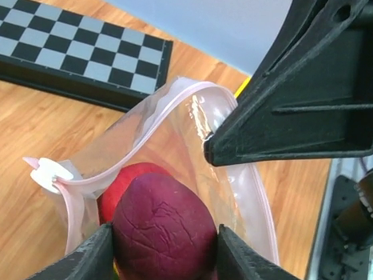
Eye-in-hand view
From the fingertips, the distance to the dark purple glossy toy vegetable at pixel (166, 277) comes to 2 cm.
